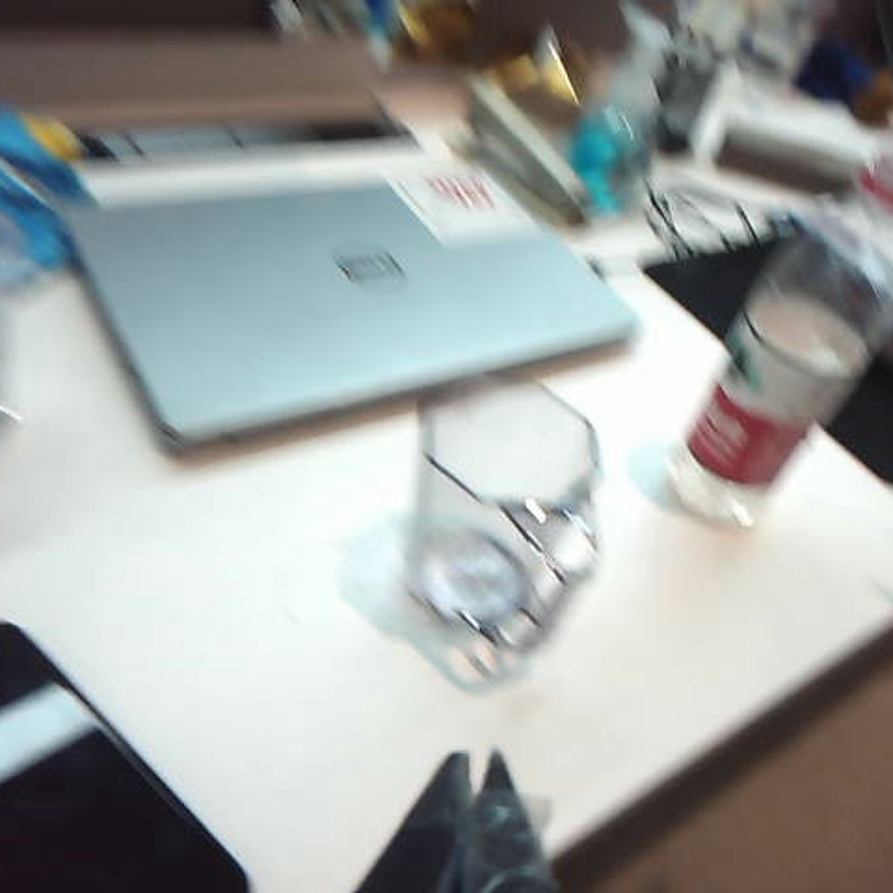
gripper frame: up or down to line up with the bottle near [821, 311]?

down

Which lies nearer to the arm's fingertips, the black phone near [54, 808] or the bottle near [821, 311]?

the black phone

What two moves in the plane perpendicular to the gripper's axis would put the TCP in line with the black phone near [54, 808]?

17.0 cm left, then 17.8 cm down

